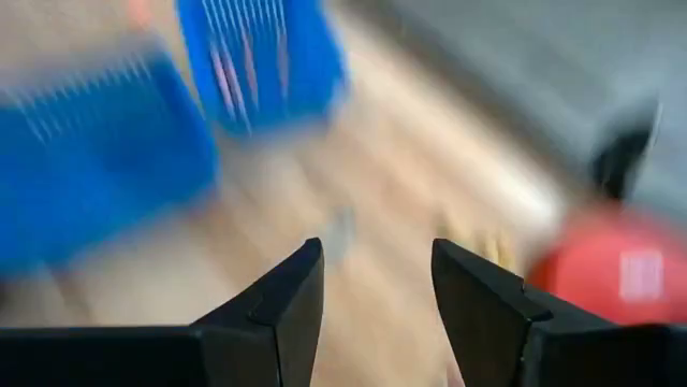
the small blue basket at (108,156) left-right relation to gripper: Left
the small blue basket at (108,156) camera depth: 272 millimeters
